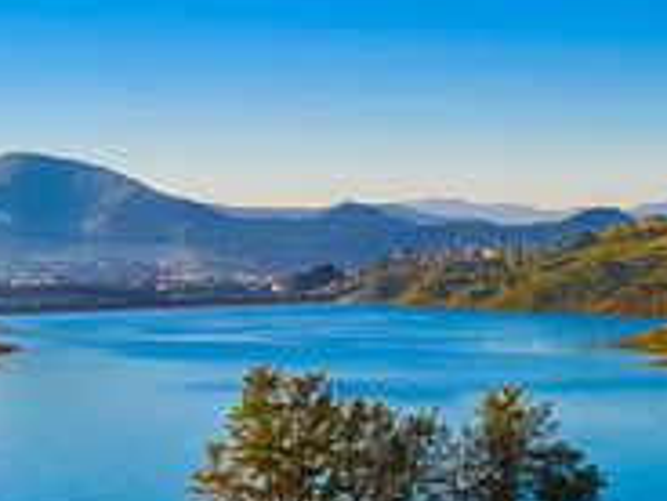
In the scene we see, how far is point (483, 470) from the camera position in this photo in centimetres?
4482

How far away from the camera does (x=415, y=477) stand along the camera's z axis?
4470 cm

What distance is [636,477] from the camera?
78466mm

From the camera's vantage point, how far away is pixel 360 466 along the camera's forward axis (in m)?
43.3

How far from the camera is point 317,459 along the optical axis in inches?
1683

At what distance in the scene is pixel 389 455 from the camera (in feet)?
143

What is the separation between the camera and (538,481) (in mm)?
45325

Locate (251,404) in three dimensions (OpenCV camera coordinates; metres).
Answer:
(-2.41, 4.52, 41.03)

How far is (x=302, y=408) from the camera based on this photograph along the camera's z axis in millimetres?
41862

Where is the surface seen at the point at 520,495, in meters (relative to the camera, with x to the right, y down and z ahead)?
(5.92, 7.82, 45.16)

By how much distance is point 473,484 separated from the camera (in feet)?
147

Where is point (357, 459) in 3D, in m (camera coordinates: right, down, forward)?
(0.69, 6.34, 42.69)
